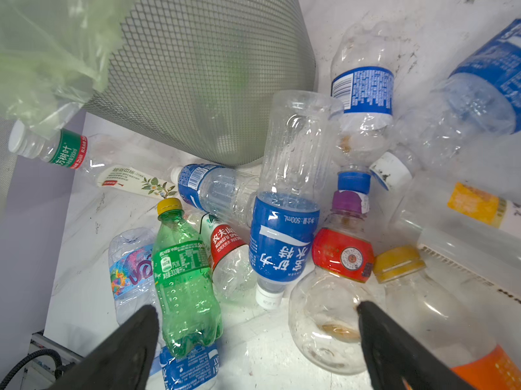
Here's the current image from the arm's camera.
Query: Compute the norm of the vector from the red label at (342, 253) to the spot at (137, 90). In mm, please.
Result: Roughly 197 mm.
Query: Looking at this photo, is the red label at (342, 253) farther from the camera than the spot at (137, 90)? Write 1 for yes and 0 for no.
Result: 1
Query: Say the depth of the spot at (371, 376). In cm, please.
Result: Roughly 8.6 cm.
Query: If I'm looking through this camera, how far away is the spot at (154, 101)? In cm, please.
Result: Roughly 16.1 cm.
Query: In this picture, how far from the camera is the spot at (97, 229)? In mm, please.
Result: Roughly 494 mm.
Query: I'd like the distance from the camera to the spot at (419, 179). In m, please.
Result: Roughly 0.187 m.
